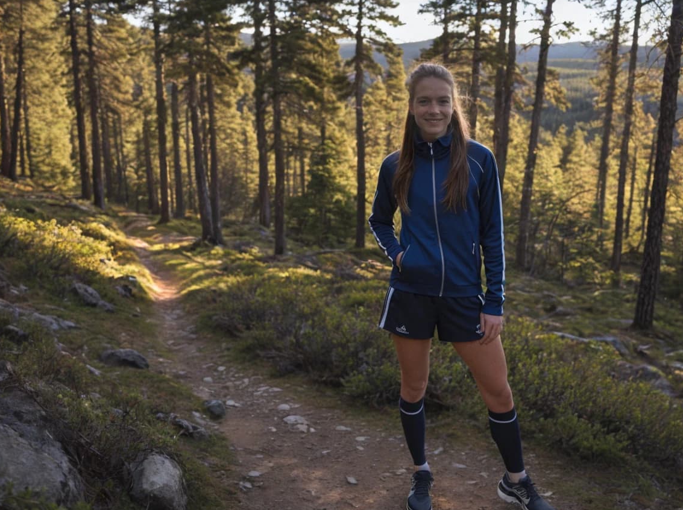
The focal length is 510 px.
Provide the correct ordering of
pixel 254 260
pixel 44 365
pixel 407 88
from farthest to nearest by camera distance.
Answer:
1. pixel 254 260
2. pixel 44 365
3. pixel 407 88

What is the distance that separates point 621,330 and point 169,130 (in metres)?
41.5

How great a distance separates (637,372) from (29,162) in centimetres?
3922

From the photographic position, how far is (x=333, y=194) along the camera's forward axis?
95.1 ft

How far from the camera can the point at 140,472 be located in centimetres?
319

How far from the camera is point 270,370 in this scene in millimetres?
7044

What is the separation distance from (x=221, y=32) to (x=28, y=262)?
16.7 metres

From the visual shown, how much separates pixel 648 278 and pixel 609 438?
9282 millimetres

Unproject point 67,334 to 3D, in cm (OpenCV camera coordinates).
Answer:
(-356, 104, 663)

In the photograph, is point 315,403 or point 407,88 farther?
point 315,403

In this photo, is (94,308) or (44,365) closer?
(44,365)

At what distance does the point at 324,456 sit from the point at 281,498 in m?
0.91

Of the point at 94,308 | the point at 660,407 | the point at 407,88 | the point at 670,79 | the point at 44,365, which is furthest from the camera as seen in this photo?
the point at 670,79

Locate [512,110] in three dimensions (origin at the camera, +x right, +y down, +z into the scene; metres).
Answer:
(7.93, -6.71, 23.48)

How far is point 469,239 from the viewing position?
320cm

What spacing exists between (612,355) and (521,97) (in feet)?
55.1

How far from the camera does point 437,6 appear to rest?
20.0 m

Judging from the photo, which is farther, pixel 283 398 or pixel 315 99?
pixel 315 99

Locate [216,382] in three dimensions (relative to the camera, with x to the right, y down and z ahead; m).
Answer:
(-1.67, 1.71, 6.83)

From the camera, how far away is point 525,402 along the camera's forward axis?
5.32m

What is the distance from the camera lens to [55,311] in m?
7.64

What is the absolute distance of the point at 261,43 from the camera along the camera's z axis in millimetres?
19810

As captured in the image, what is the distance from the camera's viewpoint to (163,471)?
328cm
